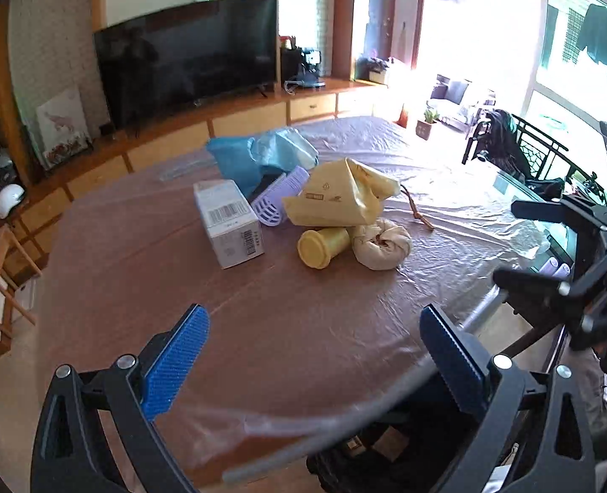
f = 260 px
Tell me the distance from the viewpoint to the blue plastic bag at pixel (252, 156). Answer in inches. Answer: 11.1 in
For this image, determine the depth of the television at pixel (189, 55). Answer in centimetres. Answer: 122.0 cm
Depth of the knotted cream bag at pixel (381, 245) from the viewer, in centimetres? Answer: 22.2 cm
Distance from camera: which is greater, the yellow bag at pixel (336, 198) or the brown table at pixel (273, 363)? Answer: The yellow bag
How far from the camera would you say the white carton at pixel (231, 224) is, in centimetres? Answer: 20.8 cm
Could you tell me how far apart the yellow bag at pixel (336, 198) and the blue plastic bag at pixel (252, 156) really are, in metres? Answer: 0.134 m
